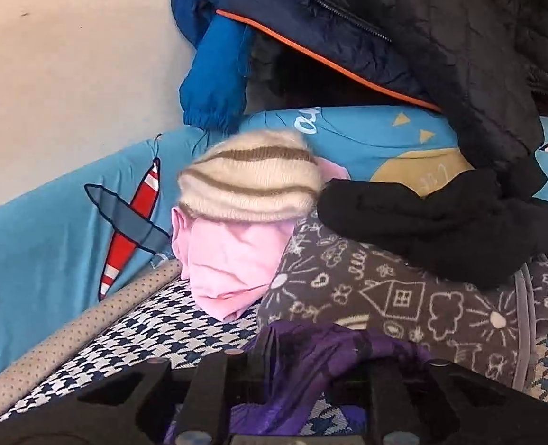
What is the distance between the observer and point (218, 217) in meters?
0.429

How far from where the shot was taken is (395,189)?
344mm

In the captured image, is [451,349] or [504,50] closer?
[451,349]

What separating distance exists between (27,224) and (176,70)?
394 mm

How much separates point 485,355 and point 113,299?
0.390 meters

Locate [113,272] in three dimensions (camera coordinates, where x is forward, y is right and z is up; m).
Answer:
(0.412, -0.204, -0.059)

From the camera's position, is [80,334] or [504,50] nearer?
[504,50]

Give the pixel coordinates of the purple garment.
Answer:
(384, 346)

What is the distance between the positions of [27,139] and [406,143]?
1.716ft

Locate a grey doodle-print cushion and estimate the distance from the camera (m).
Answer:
(412, 303), 0.251 m

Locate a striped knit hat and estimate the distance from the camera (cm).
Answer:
(246,181), 41.3 cm

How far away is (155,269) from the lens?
448 millimetres

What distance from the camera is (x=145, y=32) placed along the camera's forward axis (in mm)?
531

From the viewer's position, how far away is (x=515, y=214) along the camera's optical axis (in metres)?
0.267

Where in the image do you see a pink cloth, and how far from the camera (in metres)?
[223,265], 0.385 metres

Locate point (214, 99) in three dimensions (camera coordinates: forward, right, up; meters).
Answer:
(0.512, -0.092, 0.188)

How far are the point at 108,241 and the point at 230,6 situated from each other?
36.4 cm

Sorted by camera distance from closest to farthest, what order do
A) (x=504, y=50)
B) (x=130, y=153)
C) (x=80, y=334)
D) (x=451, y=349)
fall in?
(x=451, y=349)
(x=504, y=50)
(x=80, y=334)
(x=130, y=153)

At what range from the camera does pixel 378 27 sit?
387mm

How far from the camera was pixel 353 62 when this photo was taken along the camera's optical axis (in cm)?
40.7

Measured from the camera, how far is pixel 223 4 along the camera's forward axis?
1.480 ft
